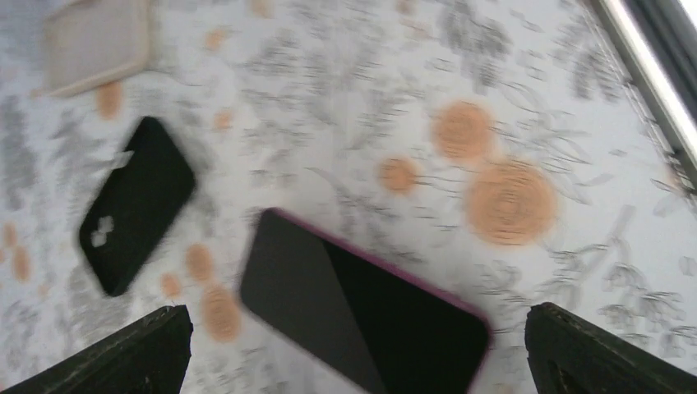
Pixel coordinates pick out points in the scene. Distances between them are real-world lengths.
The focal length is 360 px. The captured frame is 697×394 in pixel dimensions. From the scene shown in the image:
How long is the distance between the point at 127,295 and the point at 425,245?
0.264 meters

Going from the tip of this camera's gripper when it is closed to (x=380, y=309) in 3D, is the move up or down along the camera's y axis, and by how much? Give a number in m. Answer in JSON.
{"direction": "down", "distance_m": 0.026}

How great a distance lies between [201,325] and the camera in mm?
260

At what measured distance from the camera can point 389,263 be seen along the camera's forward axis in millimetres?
192

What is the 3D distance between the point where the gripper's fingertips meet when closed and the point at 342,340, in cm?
11.7

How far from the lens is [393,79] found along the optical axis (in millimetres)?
188

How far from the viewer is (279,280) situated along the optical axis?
8.68 inches

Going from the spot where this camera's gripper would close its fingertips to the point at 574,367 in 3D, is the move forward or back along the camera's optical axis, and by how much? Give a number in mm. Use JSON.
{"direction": "back", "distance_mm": 21}

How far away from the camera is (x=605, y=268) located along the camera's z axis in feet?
0.486

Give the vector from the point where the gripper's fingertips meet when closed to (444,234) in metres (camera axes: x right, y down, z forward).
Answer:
(0.045, -0.015, 0.083)

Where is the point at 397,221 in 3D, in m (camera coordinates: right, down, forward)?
(0.025, 0.013, 0.189)

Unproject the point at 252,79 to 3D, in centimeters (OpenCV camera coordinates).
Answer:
(-6.4, -7.7, 23.2)

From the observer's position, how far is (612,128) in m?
0.146

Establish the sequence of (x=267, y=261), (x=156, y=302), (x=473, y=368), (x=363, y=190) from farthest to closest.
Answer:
(x=156, y=302) → (x=267, y=261) → (x=363, y=190) → (x=473, y=368)

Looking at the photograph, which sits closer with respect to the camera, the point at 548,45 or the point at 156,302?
the point at 548,45

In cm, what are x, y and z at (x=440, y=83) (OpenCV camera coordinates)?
(4.5, -5.6, 17.7)

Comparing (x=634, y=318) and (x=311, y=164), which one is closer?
(x=634, y=318)

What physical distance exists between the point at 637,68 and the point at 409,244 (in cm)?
12.3

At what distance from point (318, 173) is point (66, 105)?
0.294 m

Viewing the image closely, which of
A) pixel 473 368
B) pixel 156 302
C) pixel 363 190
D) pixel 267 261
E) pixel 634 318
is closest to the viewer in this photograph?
pixel 634 318

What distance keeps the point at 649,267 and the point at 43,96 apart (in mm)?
502

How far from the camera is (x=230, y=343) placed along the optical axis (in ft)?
0.813

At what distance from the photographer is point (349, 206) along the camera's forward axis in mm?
202

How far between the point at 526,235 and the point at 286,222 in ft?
0.430

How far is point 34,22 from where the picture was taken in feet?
1.185

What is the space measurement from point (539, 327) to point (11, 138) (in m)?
0.530

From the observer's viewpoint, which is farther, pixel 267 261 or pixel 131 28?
pixel 131 28
